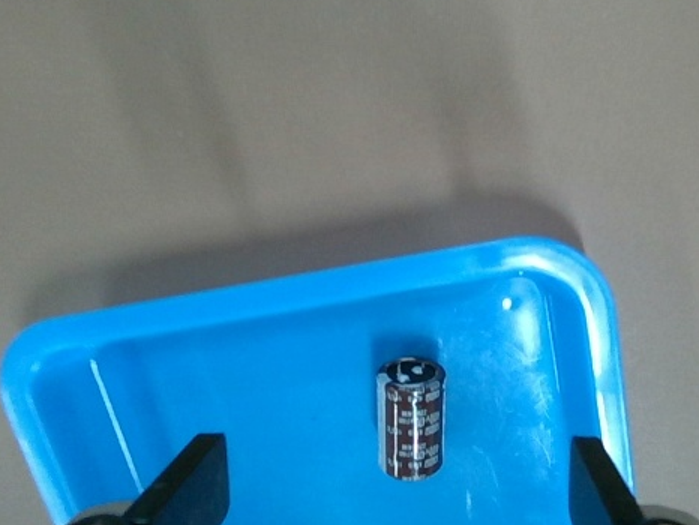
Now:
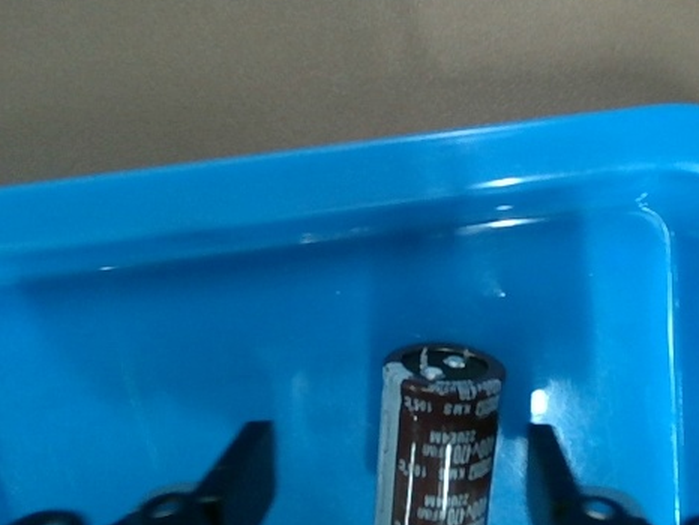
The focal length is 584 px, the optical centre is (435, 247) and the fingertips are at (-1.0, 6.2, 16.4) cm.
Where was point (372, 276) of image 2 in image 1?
[369, 321]
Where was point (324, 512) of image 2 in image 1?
[351, 454]
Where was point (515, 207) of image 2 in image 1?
[449, 280]
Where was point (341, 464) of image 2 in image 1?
[355, 422]
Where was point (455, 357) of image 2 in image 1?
[417, 367]
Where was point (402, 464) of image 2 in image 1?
[389, 428]
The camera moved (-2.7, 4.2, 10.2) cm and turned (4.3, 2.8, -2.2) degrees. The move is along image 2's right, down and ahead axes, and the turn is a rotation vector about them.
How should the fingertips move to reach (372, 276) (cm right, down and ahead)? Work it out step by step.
Same point in image 1: (369, 321)
Lens distortion: small
Corrected for the turn = (369, 321) rotated by (-4.3, -2.8, 2.2) degrees = (335, 364)
Disparity in y = 364 - 276 = 88 px
Pixels from centre = 364 - 247 = 117 px
Depth = (focal length · move down - pixels from centre · move ahead) / disparity = (584 · 4.2 - 117 · 10.2) / 88 = (2452.8 - 1193.4) / 88 = 1259.4 / 88 = 14.3 cm
Right of the camera = (x - centre x) · depth / focal length = (372 - 435) · 14.3 / 584 = -1.5 cm
Down from the camera = (y - centre y) · depth / focal length = (276 - 247) · 14.3 / 584 = 0.7 cm
Offset = (right, down, depth) - fingertips = (-1.5, 0.7, 14.3) - (-1.0, 6.2, 16.4) = (-0.5, -5.5, -2.1) cm
If I closed now, would that point be between the fingertips? no
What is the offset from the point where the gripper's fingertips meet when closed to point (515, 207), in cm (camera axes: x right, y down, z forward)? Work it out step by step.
Same point in image 1: (449, 280)
Lens distortion: small
Corrected for the turn = (449, 280) rotated by (-4.3, -2.8, 2.2) degrees = (418, 324)
Disparity in y = 324 - 207 = 117 px
Pixels from centre = 324 - 247 = 77 px
Depth = (focal length · move down - pixels from centre · move ahead) / disparity = (584 · 4.2 - 77 · 10.2) / 117 = (2452.8 - 785.4) / 117 = 1667.4 / 117 = 14.3 cm
Right of the camera = (x - centre x) · depth / focal length = (515 - 435) · 14.3 / 584 = 2.0 cm
Down from the camera = (y - centre y) · depth / focal length = (207 - 247) · 14.3 / 584 = -1.0 cm
Offset = (right, down, depth) - fingertips = (2.0, -1.0, 14.3) - (-1.0, 6.2, 16.4) = (3.0, -7.2, -2.1) cm
If I closed now, would that point be between the fingertips? no
